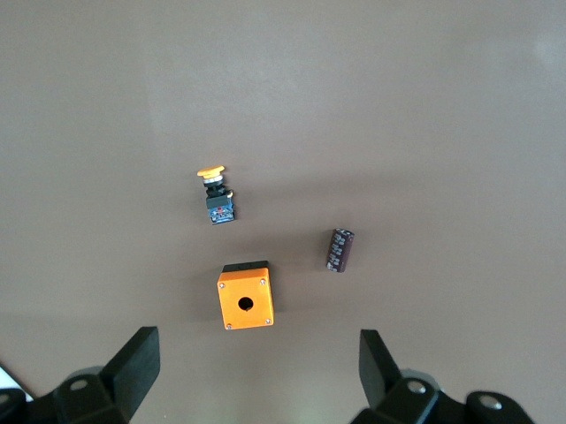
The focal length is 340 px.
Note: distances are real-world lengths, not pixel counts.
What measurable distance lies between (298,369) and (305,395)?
5.6 cm

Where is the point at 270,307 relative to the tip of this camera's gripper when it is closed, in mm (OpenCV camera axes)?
(-11, 76, 329)

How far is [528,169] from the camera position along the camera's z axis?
0.515 meters

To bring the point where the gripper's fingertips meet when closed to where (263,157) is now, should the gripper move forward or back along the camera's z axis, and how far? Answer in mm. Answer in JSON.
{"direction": "forward", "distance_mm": 337}

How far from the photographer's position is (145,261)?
53.6cm

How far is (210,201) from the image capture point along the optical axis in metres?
0.487

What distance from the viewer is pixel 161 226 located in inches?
20.59

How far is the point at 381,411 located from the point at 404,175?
1.510ft

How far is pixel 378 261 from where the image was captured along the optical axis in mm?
546

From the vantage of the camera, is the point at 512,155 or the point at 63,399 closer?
the point at 63,399

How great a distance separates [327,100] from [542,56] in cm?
30.7

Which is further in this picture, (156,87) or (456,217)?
(456,217)

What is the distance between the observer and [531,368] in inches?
23.89

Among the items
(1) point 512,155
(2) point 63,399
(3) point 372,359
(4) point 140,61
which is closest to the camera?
(2) point 63,399

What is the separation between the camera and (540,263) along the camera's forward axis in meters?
0.555

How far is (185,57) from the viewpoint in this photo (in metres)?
0.464

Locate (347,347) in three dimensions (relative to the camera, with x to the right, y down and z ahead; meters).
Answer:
(0.106, 0.231, 0.586)

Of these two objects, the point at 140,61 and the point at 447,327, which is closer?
the point at 140,61

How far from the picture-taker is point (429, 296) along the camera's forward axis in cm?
56.5

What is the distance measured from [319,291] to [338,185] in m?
0.178

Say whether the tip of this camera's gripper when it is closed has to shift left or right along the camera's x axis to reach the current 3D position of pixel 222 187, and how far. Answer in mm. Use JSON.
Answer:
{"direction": "left", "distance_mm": 79}

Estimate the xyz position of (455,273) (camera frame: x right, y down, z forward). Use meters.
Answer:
(0.277, 0.098, 0.555)

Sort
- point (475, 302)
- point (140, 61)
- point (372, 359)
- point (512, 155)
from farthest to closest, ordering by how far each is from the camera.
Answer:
1. point (475, 302)
2. point (512, 155)
3. point (140, 61)
4. point (372, 359)

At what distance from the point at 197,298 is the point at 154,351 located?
1.406 feet

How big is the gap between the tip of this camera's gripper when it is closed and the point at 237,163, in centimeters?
36.8

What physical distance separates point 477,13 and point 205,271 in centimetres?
53.8

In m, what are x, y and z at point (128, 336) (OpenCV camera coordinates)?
(-0.262, 0.208, 0.569)
